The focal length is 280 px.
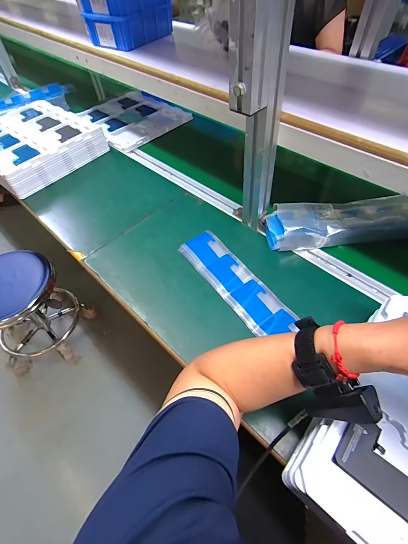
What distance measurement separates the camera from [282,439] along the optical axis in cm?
37.3

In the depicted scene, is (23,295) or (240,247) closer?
(240,247)

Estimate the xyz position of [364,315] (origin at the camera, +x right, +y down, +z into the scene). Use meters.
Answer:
(0.267, 0.072, 0.465)

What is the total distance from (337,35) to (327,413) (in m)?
1.179

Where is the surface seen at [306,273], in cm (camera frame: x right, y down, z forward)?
(19.3, 0.2, 52.7)

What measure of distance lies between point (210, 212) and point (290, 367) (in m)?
0.424

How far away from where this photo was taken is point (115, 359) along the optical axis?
120.4 cm

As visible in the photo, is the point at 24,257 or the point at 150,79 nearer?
the point at 150,79

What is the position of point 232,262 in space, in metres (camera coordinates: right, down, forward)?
(0.056, -0.020, 0.542)

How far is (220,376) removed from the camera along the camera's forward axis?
1.083 ft

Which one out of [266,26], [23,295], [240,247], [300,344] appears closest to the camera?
[300,344]

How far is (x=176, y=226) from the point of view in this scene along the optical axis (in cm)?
61.6

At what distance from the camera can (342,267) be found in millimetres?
524

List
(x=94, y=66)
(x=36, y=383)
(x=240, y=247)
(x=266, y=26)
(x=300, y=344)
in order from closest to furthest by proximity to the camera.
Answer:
(x=300, y=344) → (x=266, y=26) → (x=240, y=247) → (x=94, y=66) → (x=36, y=383)

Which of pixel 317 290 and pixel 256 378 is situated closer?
pixel 256 378

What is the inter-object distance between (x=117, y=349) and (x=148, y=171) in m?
0.795

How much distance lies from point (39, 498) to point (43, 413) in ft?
0.827

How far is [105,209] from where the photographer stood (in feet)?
2.199

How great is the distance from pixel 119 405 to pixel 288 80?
1185 millimetres

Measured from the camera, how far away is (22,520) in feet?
3.028

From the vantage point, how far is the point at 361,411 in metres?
0.270

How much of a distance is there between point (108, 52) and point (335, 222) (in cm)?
64.2

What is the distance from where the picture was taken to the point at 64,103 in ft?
3.113
